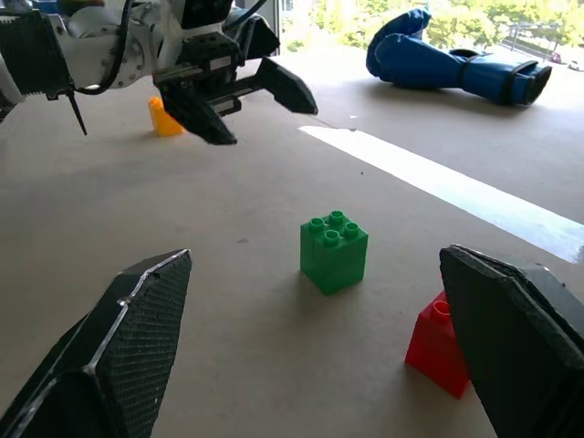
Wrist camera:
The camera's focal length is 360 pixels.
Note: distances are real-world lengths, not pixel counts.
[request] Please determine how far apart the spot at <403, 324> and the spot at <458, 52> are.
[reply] 515 millimetres
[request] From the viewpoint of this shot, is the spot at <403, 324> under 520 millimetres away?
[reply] yes
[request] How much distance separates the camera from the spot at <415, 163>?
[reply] 367 millimetres
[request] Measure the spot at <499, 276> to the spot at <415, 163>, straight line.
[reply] 314 millimetres
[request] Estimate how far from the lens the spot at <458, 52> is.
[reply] 557 millimetres
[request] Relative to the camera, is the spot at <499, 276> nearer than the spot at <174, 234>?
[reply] yes
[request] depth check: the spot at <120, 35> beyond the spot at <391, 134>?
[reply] no
